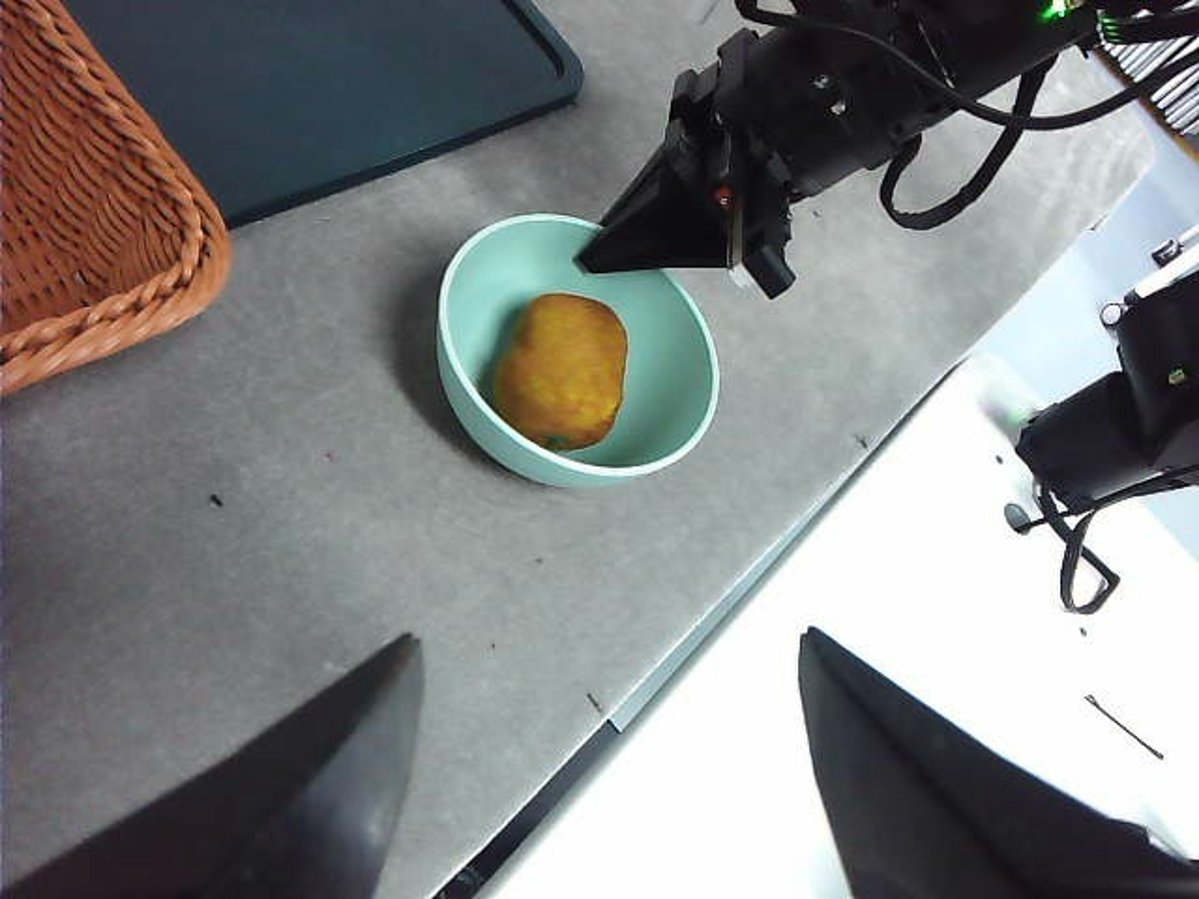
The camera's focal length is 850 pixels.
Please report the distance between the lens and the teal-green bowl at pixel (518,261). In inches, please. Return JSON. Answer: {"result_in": 14.7}
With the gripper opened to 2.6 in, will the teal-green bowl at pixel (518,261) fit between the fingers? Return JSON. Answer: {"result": false}
